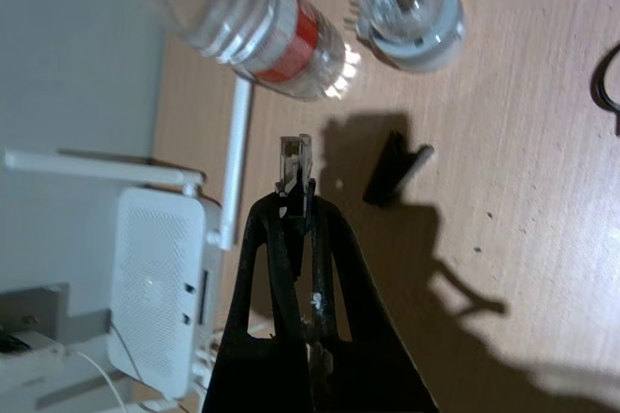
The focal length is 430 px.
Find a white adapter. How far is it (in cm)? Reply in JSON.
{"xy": [23, 356], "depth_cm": 35.2}
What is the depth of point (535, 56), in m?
0.296
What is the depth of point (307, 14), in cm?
30.3
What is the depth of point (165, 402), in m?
0.482
